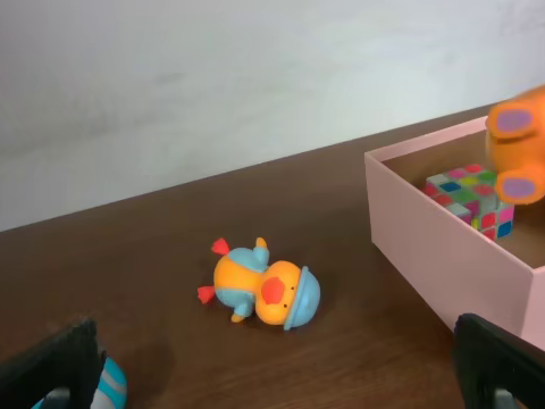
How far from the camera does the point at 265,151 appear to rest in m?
0.623

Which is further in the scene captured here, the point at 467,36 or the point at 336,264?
the point at 467,36

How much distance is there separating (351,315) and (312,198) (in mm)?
209

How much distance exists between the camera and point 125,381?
10.85 inches

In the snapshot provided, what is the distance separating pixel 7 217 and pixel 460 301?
0.672m

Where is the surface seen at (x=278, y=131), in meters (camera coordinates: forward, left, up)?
(0.610, -0.010, 0.121)

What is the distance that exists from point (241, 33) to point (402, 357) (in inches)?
18.61

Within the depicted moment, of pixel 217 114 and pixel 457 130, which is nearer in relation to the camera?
pixel 457 130

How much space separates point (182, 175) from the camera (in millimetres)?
621

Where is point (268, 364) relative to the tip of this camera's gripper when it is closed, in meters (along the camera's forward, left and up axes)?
(0.192, 0.004, -0.091)

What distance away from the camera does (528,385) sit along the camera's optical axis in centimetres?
6.7

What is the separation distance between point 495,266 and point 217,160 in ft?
1.574

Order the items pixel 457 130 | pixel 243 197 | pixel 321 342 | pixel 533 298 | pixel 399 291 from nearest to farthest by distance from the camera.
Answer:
pixel 533 298 < pixel 321 342 < pixel 399 291 < pixel 457 130 < pixel 243 197

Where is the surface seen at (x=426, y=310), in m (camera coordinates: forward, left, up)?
(0.298, -0.126, -0.087)

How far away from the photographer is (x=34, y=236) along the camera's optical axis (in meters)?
0.567

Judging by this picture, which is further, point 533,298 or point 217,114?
point 217,114

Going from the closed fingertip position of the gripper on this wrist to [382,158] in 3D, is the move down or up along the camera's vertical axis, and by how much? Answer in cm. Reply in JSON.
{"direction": "up", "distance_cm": 7.6}

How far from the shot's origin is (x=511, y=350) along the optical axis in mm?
71

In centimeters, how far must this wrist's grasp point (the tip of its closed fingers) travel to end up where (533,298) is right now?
16.4

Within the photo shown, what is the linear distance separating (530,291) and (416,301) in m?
0.130

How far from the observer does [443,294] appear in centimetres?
27.3

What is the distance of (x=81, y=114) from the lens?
21.88 inches

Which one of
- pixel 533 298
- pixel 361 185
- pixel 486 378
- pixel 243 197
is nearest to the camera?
pixel 486 378

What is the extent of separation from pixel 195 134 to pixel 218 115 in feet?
0.158

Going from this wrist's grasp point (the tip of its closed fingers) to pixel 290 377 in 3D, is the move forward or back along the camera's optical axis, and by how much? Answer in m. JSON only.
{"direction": "forward", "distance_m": 0.177}

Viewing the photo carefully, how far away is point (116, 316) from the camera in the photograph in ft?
1.223

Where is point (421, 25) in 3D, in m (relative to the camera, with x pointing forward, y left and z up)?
(0.568, -0.233, 0.279)
